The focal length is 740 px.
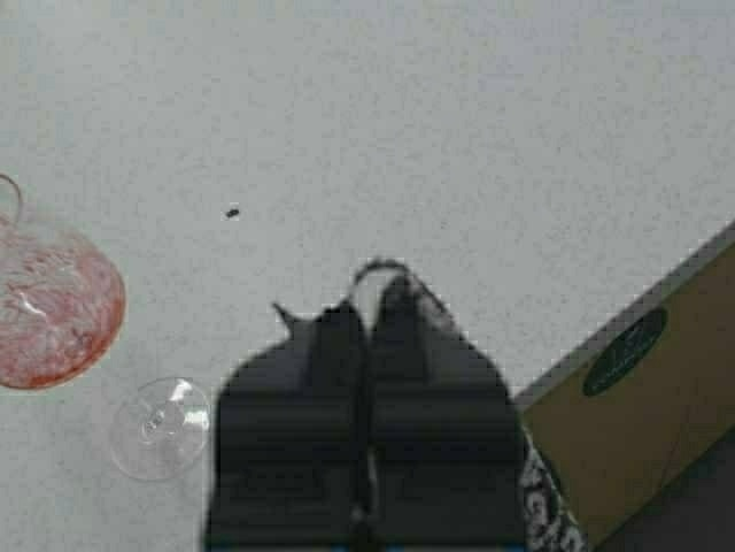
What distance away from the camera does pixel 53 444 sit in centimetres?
48.2

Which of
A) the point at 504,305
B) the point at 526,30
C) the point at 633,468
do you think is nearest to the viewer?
the point at 504,305

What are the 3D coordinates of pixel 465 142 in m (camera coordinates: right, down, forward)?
(0.049, -0.090, 0.566)

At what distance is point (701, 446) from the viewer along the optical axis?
43.03 inches

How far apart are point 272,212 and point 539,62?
0.809 ft

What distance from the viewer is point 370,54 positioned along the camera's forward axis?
0.644 m

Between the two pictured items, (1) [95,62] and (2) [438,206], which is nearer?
(2) [438,206]

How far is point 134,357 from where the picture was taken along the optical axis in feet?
1.669

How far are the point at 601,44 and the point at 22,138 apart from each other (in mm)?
517

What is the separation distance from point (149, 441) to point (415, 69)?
0.359 m

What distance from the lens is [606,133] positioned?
1.790ft

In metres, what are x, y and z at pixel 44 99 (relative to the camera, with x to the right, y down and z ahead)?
(-0.340, -0.153, 0.701)

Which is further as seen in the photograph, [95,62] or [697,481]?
[697,481]

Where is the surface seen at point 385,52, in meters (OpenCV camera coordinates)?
(-0.014, -0.180, 0.643)

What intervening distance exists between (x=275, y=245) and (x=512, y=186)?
0.178m

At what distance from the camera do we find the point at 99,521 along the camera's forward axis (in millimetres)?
445

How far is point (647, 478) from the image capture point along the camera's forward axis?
99.8 centimetres

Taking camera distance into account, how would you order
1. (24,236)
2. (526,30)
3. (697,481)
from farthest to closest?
1. (697,481)
2. (526,30)
3. (24,236)

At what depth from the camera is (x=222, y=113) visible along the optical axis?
0.638 meters

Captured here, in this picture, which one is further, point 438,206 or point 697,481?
point 697,481

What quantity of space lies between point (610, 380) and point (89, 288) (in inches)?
16.52

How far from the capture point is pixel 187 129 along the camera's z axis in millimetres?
634

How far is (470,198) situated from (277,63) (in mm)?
244
